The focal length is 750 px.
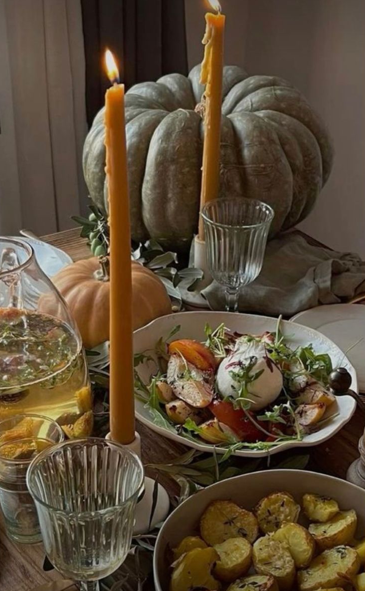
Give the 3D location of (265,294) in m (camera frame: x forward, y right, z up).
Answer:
(0.94, 0.10, 0.00)

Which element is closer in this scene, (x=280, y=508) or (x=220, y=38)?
(x=280, y=508)

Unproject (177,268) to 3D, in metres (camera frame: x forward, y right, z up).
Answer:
(1.04, -0.01, 0.04)

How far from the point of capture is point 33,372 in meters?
0.66

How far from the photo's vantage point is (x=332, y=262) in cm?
100

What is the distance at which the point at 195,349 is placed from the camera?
755mm

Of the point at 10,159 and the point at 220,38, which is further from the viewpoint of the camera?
the point at 10,159

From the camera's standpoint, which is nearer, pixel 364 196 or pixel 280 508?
pixel 280 508

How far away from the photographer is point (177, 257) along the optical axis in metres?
1.07

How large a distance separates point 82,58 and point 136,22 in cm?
14

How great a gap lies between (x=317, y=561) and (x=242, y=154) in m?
0.62

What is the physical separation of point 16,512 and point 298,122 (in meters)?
0.71

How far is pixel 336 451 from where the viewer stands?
0.71 meters

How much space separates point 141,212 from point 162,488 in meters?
0.50

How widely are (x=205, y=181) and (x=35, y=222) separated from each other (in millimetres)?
912

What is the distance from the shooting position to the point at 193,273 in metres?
0.96

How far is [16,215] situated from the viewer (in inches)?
67.4

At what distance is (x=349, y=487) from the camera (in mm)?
594

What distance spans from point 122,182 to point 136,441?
0.74 ft

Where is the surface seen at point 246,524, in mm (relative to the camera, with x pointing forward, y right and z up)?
(587, 50, -179)

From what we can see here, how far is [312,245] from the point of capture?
1102 millimetres

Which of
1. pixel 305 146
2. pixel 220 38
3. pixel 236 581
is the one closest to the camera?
pixel 236 581

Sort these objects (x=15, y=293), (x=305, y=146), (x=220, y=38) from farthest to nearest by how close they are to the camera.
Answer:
(x=305, y=146)
(x=220, y=38)
(x=15, y=293)
